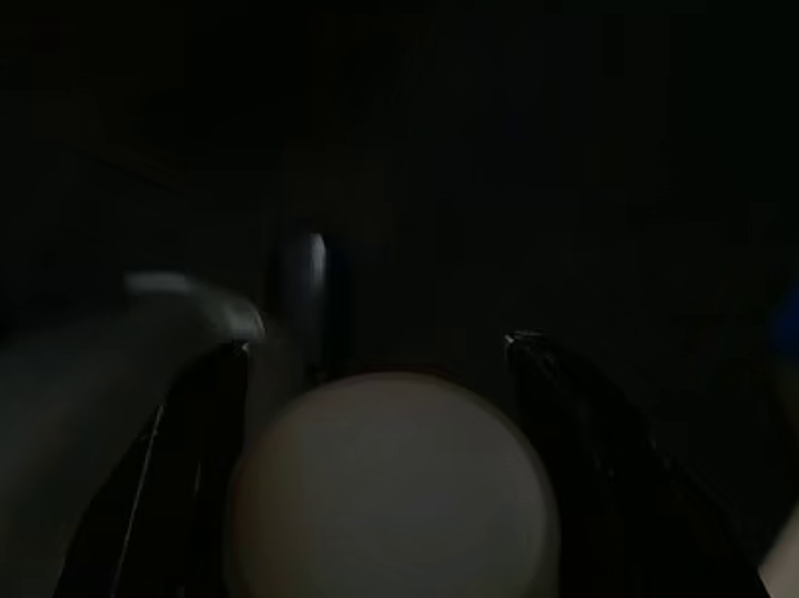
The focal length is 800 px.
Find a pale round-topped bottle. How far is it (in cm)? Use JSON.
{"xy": [389, 536], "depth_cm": 7.8}
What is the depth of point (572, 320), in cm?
63.1
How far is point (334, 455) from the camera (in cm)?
8.5
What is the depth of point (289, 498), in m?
0.082
